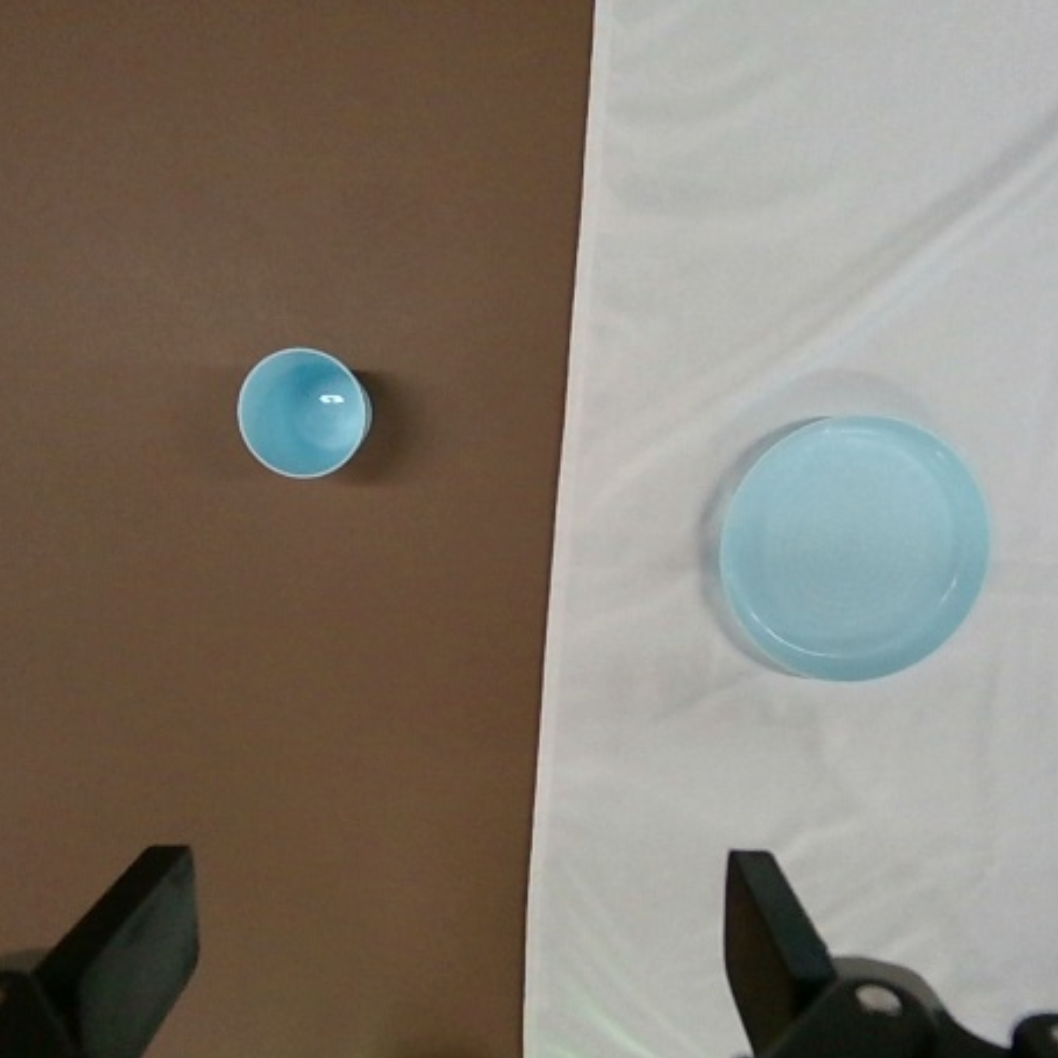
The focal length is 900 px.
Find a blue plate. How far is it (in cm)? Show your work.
Location: (856, 549)
Edge pixels: (717, 548), (989, 548)
Size in pixels = 989 - 717 = 272 px
True size: about 18.9 cm
Distance from the camera = focal length * true size / size in pixels = 900 * 18.9 / 272 = 62.5 cm
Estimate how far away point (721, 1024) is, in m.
0.688
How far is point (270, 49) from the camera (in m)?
0.575
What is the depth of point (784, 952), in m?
0.117
